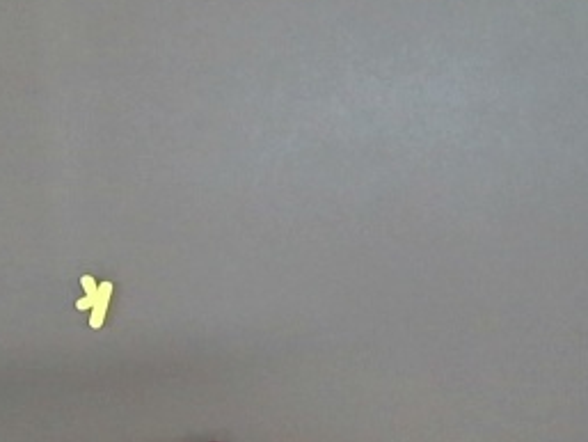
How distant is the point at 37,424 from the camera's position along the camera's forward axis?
2.003ft

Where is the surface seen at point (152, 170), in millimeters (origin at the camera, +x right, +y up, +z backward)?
(-98, 33, -613)

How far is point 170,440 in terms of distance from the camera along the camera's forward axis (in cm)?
61.6

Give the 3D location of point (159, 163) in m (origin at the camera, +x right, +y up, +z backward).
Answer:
(-0.093, 0.038, -0.613)

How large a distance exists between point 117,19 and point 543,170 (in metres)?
0.307

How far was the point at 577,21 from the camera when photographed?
62.7 cm

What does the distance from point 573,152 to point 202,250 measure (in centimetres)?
26.4

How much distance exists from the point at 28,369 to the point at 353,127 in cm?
28.2

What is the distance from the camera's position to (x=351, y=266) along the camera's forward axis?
62.1 cm

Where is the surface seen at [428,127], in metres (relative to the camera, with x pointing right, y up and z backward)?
(0.091, 0.062, -0.623)

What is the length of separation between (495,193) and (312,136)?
0.132m

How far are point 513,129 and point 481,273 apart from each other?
10.0cm

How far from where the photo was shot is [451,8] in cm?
62.3

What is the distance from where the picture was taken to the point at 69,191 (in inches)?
24.02

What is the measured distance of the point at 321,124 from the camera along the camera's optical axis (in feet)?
2.030

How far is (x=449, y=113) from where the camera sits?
624mm

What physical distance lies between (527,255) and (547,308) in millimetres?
40

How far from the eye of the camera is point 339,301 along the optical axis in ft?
2.037
